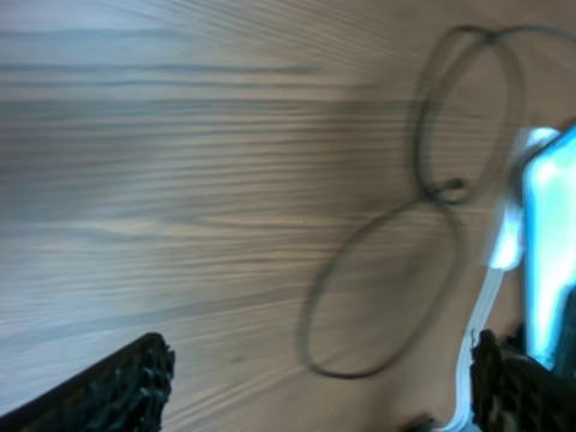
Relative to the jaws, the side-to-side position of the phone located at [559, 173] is 12.6 cm right.
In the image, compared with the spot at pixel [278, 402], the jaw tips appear higher.
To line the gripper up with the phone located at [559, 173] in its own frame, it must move 0.1 cm up.
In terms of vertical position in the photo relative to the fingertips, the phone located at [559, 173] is further up.
